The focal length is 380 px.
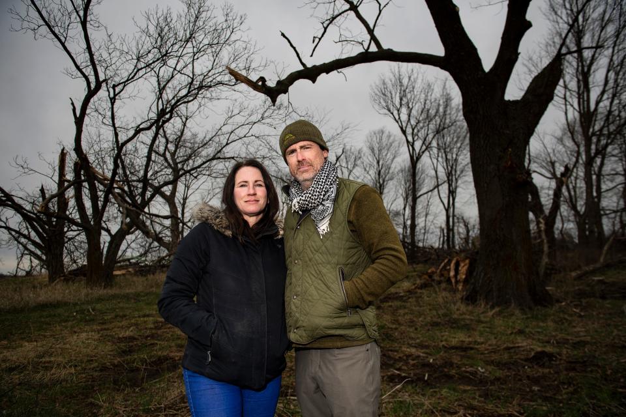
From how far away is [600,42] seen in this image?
56.5 feet

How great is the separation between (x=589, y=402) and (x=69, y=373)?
527cm

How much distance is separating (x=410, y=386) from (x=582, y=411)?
4.88 feet

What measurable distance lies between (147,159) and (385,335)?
1013 centimetres

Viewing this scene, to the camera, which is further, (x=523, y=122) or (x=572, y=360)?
(x=523, y=122)

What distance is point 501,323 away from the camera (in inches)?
242

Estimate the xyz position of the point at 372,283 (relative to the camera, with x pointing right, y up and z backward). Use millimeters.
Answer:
(301, -381, -1922)

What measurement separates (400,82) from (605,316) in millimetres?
21746

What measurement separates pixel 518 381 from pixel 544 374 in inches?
15.4

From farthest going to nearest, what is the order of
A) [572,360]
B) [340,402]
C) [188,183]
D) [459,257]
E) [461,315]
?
[188,183] → [459,257] → [461,315] → [572,360] → [340,402]

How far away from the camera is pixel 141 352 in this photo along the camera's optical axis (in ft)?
17.2

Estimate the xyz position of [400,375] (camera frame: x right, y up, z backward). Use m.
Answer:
(1.00, -1.91, -4.29)

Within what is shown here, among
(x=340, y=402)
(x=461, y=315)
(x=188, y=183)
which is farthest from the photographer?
(x=188, y=183)

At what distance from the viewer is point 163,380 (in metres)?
4.15

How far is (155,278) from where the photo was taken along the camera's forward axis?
45.2ft

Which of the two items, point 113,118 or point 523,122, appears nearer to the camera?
point 523,122

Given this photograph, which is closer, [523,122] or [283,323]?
[283,323]

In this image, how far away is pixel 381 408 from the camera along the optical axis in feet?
11.3

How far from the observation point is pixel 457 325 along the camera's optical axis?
6320 mm

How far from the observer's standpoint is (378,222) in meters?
2.04

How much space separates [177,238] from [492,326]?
1174 centimetres

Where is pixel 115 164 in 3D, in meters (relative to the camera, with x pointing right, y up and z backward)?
(-5.66, 1.26, -10.80)

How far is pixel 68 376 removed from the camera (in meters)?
4.11
